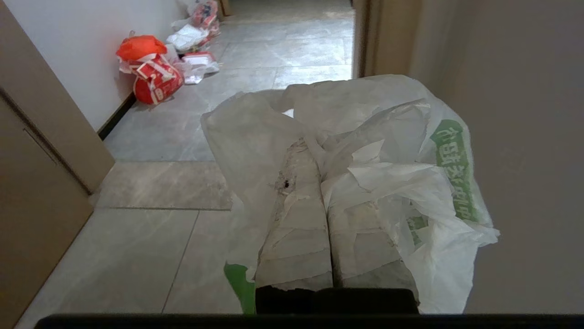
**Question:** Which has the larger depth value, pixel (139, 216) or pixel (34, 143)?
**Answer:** Pixel (139, 216).

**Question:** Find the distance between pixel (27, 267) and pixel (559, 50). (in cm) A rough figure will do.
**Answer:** 122cm.

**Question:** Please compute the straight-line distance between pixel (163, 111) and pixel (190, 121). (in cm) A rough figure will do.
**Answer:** 20cm.

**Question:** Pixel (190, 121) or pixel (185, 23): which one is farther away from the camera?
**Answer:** Pixel (185, 23).

